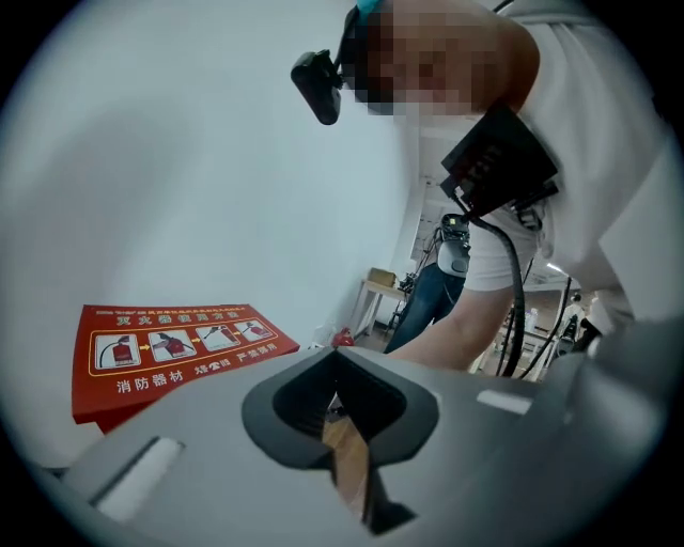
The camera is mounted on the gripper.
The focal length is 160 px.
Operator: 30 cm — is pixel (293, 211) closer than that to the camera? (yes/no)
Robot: no
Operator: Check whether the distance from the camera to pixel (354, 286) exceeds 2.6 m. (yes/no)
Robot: no
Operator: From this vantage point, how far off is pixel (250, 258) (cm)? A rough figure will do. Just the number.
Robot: 37
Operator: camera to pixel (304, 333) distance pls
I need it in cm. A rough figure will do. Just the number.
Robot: 69
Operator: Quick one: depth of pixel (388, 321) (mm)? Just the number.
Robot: 2600
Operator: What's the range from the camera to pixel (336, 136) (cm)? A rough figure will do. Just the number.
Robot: 49
